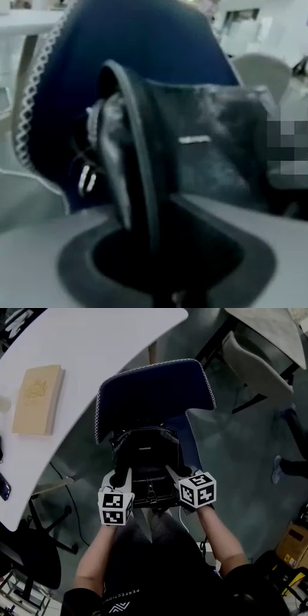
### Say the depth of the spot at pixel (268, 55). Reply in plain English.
The distance from the camera to the spot at pixel (268, 55) comes out to 49.6 cm.

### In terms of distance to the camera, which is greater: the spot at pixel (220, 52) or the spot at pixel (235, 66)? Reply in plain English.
Measured from the camera, the farther of the spot at pixel (220, 52) and the spot at pixel (235, 66) is the spot at pixel (235, 66).

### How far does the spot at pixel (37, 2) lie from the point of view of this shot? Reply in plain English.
In camera coordinates, the spot at pixel (37, 2) has a depth of 203.0 cm.

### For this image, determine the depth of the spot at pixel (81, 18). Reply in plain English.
The spot at pixel (81, 18) sits 15.5 cm from the camera.

